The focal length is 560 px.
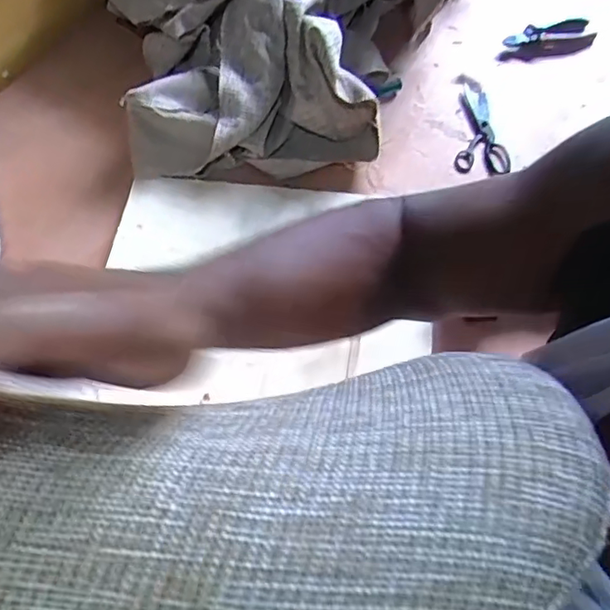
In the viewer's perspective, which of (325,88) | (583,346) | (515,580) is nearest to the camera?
(515,580)

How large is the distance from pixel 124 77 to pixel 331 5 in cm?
41.7

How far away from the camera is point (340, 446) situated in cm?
20.6

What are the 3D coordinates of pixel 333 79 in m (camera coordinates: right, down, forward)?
(0.040, -0.316, 0.783)

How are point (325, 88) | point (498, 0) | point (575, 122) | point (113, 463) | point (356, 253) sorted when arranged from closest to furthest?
point (113, 463), point (356, 253), point (325, 88), point (575, 122), point (498, 0)

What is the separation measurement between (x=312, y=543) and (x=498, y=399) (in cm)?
9.2

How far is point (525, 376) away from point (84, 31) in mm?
1030

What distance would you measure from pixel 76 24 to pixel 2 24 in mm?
117

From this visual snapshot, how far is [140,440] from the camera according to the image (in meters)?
0.212

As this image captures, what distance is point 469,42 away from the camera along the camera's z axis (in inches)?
38.38

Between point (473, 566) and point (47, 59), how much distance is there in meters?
1.099

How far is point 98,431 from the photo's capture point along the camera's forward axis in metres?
0.219

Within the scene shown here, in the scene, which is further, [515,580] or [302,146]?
[302,146]

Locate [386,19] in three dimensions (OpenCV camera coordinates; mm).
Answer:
(143, -501, 982)

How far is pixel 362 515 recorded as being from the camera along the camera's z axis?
0.184 m

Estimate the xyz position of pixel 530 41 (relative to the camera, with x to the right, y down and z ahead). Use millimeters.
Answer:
(380, -444, 941)

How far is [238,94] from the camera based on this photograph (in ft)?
2.746

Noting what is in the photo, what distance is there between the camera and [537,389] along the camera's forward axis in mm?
225

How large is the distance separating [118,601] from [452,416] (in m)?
0.130

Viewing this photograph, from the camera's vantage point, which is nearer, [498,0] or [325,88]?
[325,88]

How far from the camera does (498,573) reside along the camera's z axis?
0.177 meters

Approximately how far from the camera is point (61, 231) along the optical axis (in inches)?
33.73

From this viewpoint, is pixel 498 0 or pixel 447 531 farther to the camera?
pixel 498 0
